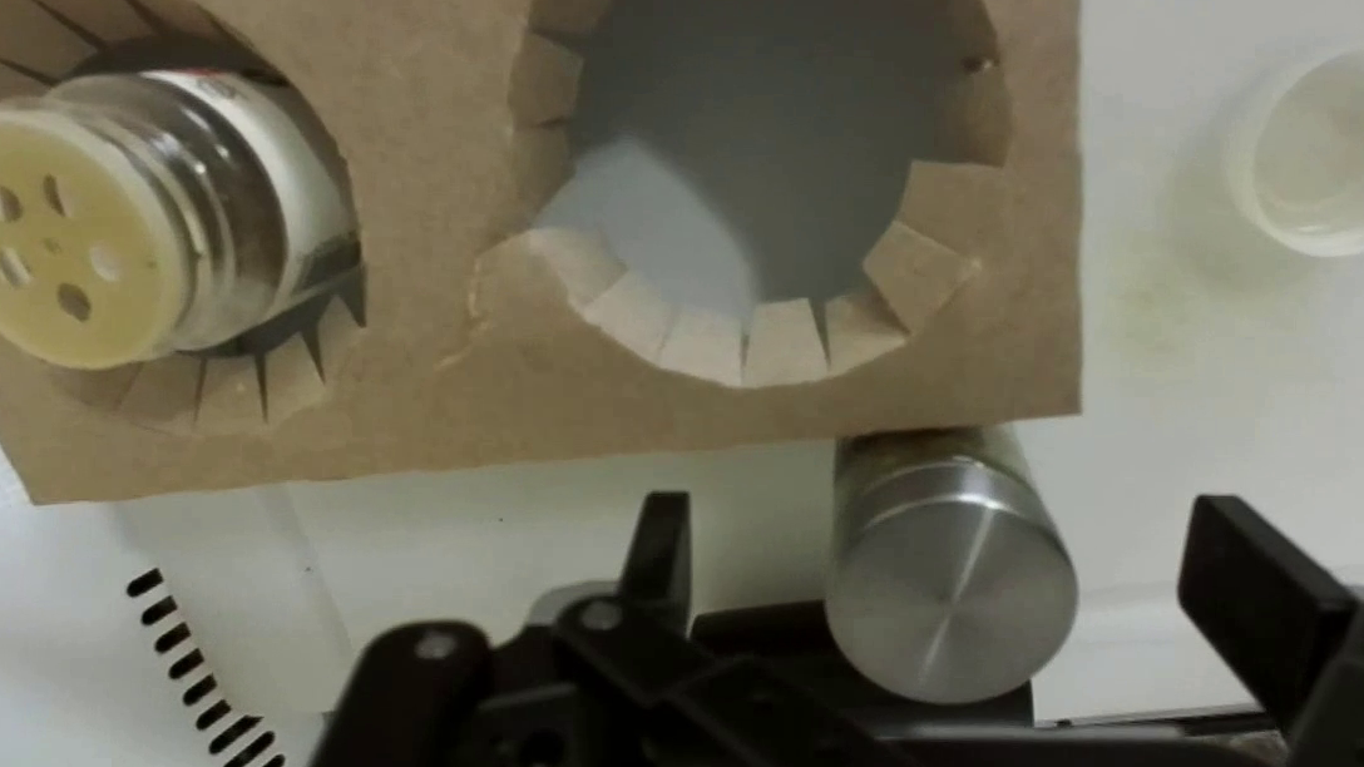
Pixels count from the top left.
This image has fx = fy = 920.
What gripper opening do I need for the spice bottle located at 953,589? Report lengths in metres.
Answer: 0.043
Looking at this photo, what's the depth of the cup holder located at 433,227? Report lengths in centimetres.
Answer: 16.1
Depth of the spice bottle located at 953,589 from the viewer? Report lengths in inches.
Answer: 6.4
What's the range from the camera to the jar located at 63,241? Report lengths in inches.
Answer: 5.4
